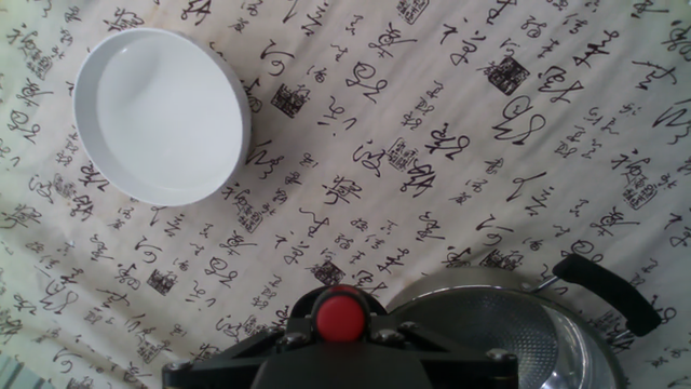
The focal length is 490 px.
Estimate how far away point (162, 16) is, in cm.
53.8
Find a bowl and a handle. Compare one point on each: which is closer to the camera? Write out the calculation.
Bowl: at (162, 107), depth: about 54.5 cm
Handle: at (577, 270), depth: about 44.0 cm
Depths: 44.0 < 54.5
Closer to the camera: handle
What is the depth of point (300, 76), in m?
0.531
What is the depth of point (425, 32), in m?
0.497
